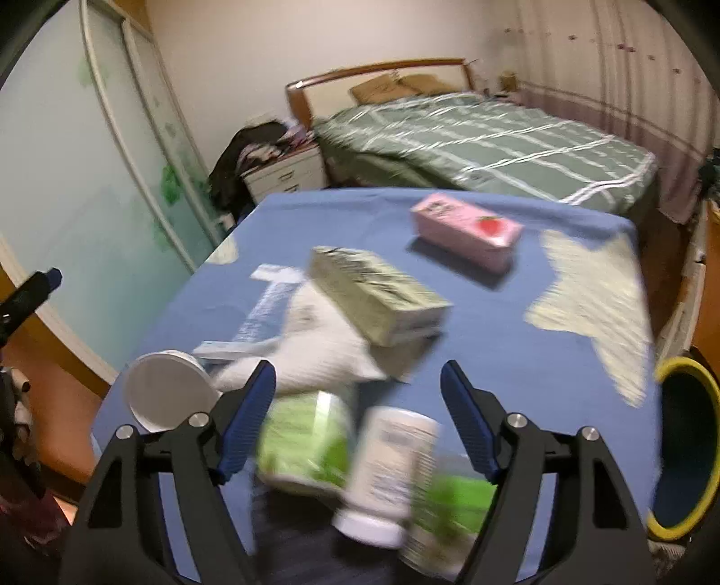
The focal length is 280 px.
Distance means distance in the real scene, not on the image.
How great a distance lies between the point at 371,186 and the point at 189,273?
976 millimetres

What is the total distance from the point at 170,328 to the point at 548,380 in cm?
43.7

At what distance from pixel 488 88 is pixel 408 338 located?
352.5 cm

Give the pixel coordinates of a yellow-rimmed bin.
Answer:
(684, 445)

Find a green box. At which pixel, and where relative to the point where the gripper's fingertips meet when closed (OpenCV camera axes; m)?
(378, 293), offset (0.014, -0.038, 0.069)

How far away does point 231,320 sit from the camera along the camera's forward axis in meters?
0.309

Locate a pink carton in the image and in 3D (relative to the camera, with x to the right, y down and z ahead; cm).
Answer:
[468,229], at (11.5, -6.8, 26.3)

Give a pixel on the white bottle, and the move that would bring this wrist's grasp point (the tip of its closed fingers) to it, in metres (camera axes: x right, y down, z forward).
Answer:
(386,468), offset (0.015, 0.057, -0.001)

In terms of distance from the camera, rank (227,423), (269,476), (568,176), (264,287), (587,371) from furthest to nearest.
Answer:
(568,176) > (264,287) > (587,371) > (269,476) > (227,423)

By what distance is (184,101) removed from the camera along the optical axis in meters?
1.466

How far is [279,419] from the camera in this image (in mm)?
153

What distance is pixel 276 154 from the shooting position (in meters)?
1.749

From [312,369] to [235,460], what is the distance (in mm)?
99

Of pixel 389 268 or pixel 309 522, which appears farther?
pixel 389 268

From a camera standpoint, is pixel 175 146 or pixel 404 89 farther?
pixel 404 89

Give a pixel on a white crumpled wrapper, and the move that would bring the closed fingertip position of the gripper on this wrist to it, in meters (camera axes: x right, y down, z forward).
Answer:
(314, 341), offset (-0.030, -0.004, 0.063)

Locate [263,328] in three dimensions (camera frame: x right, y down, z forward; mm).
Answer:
(-101, 36, 288)

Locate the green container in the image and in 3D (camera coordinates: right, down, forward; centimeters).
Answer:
(306, 441), at (-2.8, 8.2, 13.8)

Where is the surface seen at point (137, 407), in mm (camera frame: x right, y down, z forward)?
(-184, 95, 164)

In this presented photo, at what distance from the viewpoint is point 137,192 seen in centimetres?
66.3

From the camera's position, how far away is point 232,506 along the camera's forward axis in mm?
157

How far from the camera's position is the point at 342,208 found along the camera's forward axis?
408 millimetres

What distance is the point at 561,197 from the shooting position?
600mm
